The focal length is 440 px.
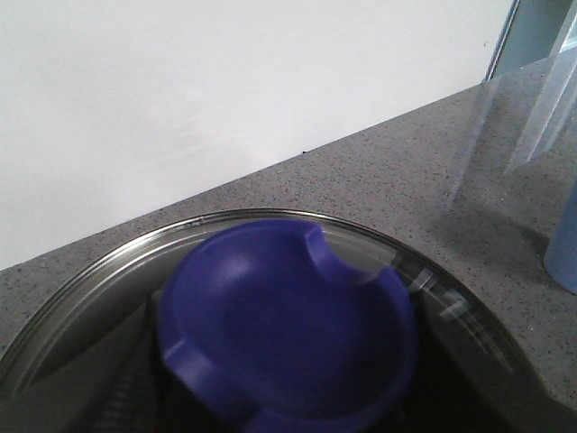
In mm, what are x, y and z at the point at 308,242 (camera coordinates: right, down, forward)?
(5, 12, 119)

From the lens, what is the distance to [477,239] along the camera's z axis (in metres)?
0.412

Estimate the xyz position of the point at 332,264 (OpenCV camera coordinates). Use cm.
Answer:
(1.1, 1.8, 11.8)

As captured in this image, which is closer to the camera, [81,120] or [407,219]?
[81,120]

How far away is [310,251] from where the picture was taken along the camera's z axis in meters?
0.119

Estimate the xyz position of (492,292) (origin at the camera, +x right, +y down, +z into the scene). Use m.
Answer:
(0.165, 0.076, 0.363)

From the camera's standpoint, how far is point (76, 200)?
0.350 metres

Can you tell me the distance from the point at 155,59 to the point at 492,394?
0.320m

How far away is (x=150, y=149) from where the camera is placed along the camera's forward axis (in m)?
0.364

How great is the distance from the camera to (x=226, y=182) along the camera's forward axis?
17.39 inches

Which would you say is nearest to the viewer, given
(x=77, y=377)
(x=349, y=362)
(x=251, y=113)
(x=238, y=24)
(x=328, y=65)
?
(x=77, y=377)

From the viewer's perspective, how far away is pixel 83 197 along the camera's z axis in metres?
0.351

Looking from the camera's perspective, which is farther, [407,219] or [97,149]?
[407,219]

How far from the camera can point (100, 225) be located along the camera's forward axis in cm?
37.6

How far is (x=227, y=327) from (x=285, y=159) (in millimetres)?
382

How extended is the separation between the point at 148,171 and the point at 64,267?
3.86 inches

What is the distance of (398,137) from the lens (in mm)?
534

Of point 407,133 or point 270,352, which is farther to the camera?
point 407,133

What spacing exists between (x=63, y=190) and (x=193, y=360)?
11.56 inches

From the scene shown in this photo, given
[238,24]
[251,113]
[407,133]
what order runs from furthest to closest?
1. [407,133]
2. [251,113]
3. [238,24]

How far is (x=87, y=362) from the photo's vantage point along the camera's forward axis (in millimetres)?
79

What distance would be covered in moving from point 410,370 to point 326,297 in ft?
0.088

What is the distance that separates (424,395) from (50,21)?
29.4cm
